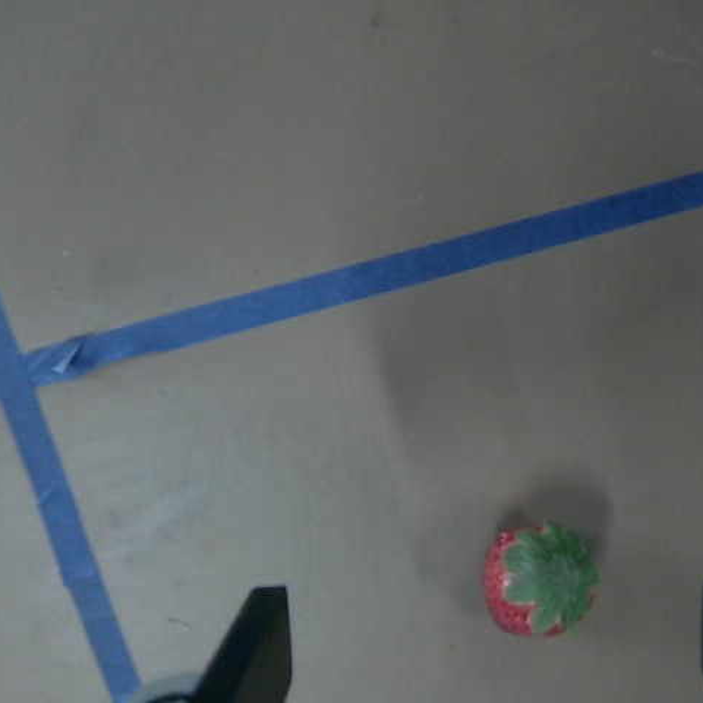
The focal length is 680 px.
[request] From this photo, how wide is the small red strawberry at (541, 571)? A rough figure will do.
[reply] 31 mm
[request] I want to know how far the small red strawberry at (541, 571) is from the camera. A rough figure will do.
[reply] 184 mm
